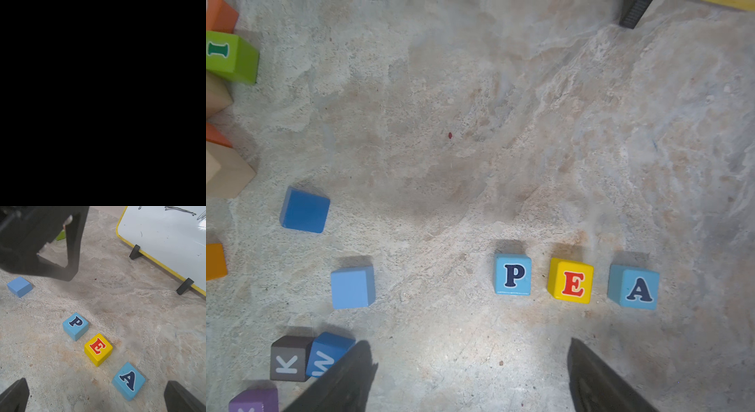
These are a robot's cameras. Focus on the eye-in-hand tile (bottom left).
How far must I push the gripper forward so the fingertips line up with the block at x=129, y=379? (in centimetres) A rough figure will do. 6 centimetres
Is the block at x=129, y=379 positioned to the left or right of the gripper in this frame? right
